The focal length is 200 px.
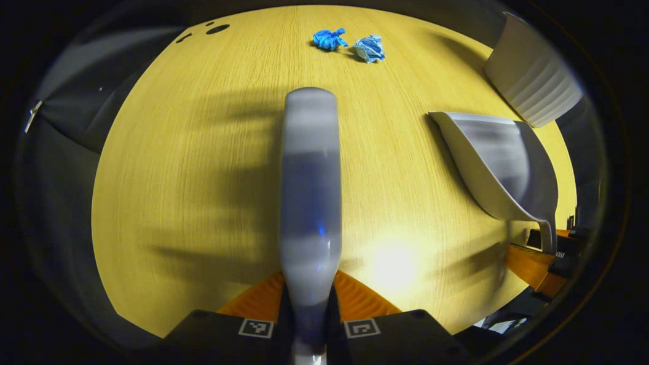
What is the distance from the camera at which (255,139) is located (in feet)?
0.559

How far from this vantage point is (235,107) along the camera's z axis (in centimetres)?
18.0

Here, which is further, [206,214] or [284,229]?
[206,214]

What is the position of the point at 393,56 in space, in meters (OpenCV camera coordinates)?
(0.106, -0.209, 0.222)

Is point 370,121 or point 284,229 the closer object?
point 284,229

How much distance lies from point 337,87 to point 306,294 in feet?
0.714

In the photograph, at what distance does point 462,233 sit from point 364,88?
206 mm

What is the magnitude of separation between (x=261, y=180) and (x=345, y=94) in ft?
0.443

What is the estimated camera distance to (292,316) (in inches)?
3.43

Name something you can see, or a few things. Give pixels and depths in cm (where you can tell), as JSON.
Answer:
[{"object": "dustpan", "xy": [499, 167]}, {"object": "small broom", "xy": [310, 191], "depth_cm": 10.6}]

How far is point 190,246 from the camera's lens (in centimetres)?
13.7

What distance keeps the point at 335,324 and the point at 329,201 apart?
7.4 centimetres

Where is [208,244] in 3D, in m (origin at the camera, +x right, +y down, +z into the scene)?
(-0.098, 0.061, 0.139)

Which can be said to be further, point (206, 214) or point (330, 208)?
point (206, 214)

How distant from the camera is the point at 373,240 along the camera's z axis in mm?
152

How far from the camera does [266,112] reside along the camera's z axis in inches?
7.09

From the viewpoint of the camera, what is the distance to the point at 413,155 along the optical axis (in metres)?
0.177

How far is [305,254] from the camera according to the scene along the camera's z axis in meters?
0.095
